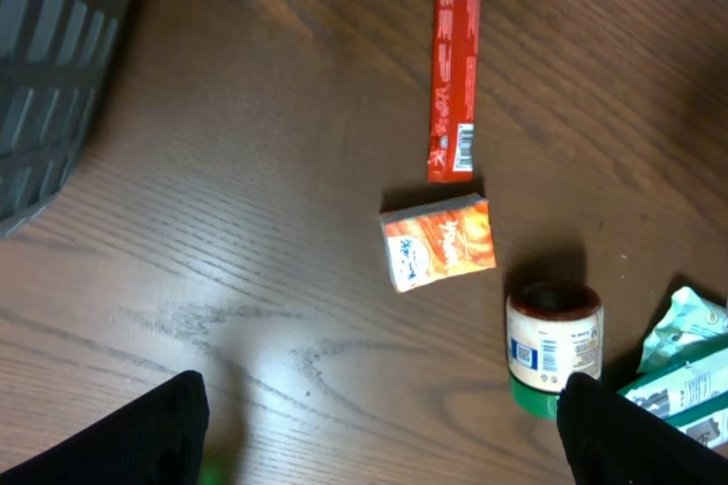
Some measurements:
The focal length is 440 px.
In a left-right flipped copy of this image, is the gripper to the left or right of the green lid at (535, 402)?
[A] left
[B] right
B
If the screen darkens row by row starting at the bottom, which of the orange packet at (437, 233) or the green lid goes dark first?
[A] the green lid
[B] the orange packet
A
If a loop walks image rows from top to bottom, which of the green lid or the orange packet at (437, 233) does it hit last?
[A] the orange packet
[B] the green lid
B
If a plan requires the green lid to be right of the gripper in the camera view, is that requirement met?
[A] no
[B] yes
B
